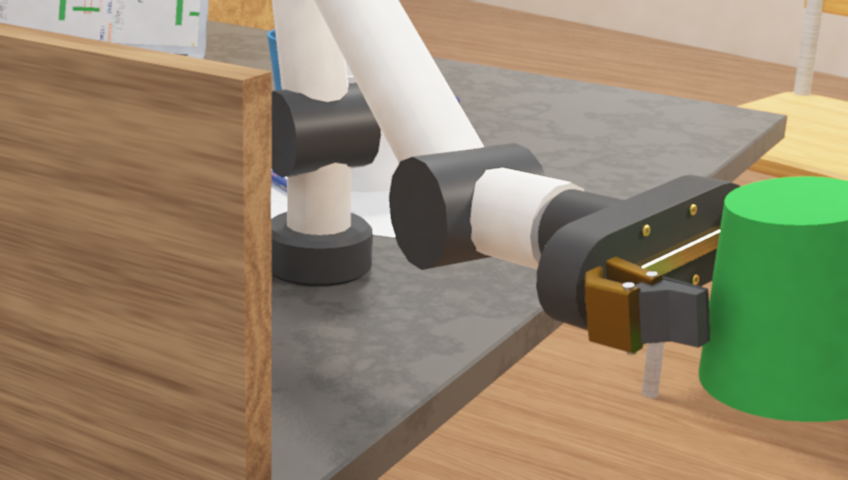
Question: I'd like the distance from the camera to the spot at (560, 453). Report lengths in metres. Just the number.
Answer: 1.94

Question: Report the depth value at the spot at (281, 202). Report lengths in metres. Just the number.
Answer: 1.08

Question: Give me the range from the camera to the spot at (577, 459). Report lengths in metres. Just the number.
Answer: 1.92

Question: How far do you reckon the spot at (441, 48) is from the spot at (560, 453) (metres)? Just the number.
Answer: 2.93

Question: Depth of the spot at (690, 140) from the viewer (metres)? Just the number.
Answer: 1.33

